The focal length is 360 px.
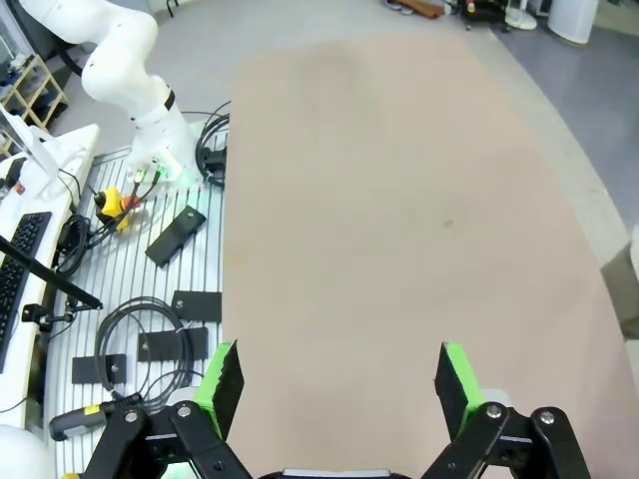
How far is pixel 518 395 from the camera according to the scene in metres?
0.396

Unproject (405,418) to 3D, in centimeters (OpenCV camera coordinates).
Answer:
(10.6, 21.1, 40.7)

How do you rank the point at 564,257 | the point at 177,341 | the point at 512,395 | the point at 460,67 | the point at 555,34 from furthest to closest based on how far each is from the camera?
1. the point at 555,34
2. the point at 460,67
3. the point at 177,341
4. the point at 564,257
5. the point at 512,395

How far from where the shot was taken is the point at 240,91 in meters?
0.756

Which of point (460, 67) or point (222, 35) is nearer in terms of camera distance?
point (460, 67)

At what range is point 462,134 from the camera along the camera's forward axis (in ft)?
2.013

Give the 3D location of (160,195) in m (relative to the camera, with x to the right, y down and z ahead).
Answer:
(-0.394, -0.131, 0.824)

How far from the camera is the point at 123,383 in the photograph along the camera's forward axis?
1.985ft

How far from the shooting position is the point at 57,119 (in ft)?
8.068

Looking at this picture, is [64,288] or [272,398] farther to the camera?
[64,288]

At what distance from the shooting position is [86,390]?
0.604 m

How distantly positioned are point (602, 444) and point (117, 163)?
1.249 m

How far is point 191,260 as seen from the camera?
73.0cm

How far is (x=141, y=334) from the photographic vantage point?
0.647 metres

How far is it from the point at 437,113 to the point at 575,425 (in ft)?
1.938

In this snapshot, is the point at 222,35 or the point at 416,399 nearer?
the point at 416,399

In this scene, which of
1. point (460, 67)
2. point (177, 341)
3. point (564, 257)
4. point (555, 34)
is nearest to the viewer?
point (564, 257)

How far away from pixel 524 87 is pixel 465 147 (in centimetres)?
179.1

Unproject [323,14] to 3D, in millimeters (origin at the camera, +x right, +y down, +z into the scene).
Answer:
(27, -1857, 2457)

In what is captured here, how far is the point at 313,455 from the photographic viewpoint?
1.305 ft

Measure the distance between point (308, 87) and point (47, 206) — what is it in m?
0.764

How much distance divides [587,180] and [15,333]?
2.349m

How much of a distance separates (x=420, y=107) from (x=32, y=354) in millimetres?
1055
